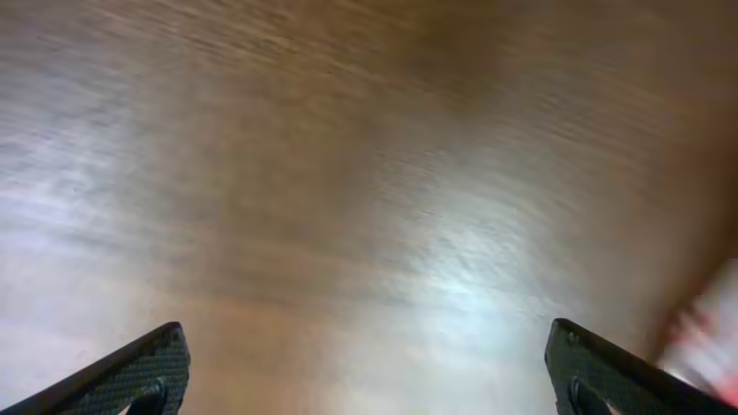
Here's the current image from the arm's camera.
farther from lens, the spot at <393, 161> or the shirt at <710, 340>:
The shirt at <710, 340>
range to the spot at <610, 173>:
11.2 cm
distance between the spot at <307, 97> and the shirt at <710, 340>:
19.5 cm
